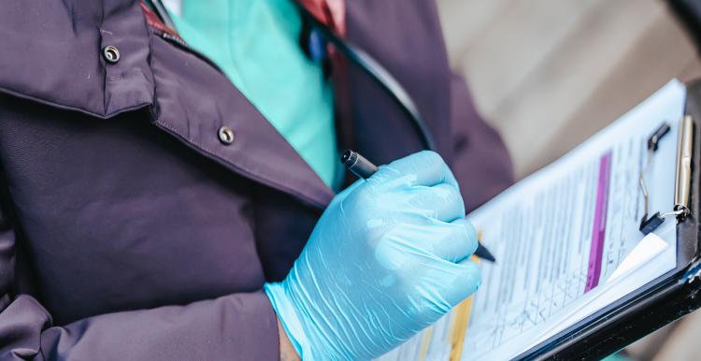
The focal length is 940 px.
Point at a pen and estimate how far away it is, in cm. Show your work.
Pixel: (371, 168)
Edge pixels: (343, 153), (494, 260)
Size in the image = √((494 − 343)² + (260 − 153)²) = 185 px
True size ≈ 13.2 cm
Depth = focal length × true size ÷ size in the image = 940 × 13.2 ÷ 185 = 67.1 cm
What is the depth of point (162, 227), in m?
0.661
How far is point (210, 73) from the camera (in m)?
0.679
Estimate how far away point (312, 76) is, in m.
0.788
